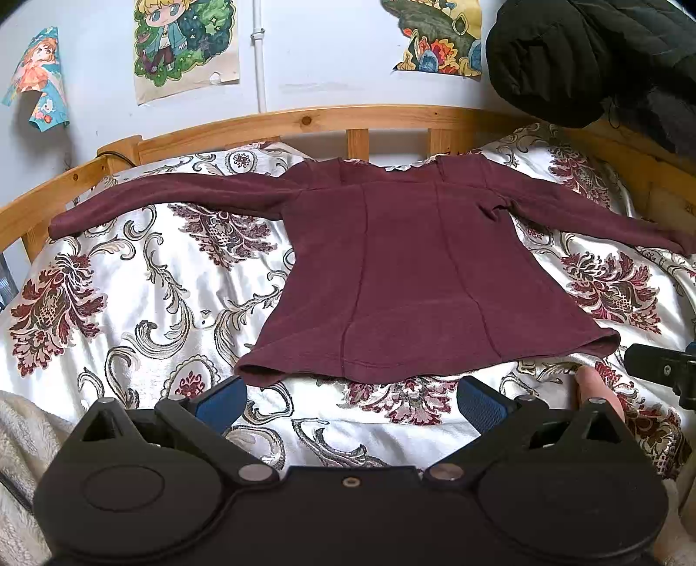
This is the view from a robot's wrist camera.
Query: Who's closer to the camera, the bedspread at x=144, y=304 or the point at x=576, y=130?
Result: the bedspread at x=144, y=304
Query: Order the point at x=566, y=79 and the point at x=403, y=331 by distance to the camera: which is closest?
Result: the point at x=403, y=331
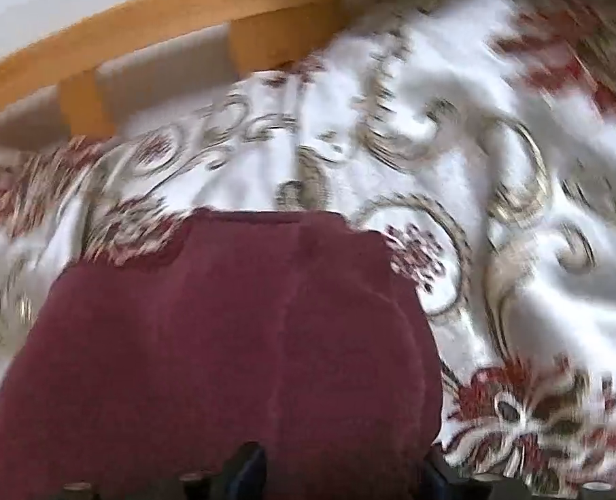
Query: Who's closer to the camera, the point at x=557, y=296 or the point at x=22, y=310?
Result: the point at x=557, y=296
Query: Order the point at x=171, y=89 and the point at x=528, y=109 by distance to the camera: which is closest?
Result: the point at x=528, y=109
